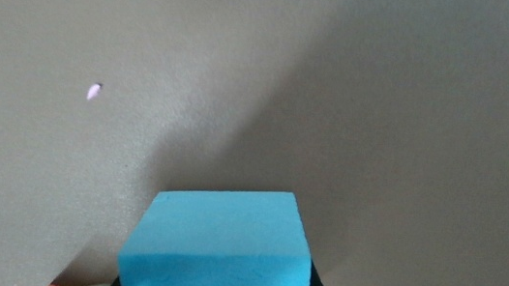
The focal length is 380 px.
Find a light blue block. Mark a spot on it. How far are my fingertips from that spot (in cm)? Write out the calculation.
Where the fingertips would meet: pixel (223, 278), depth ≈ 16.4 cm
Light blue block: pixel (215, 263), depth ≈ 11.4 cm
Forward = object depth − fingertip depth = 11.4 − 16.4 = -5.0 cm
Right of the fingertips ≈ 0.1 cm
Down from the fingertips ≈ -2.4 cm
Straight-line distance = √(forward² + right² + down²) = √((-5.0)² + 0.1² + (-2.4)²) = 5.5 cm
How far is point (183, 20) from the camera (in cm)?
16.2
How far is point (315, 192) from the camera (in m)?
0.175
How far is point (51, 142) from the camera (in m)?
0.174
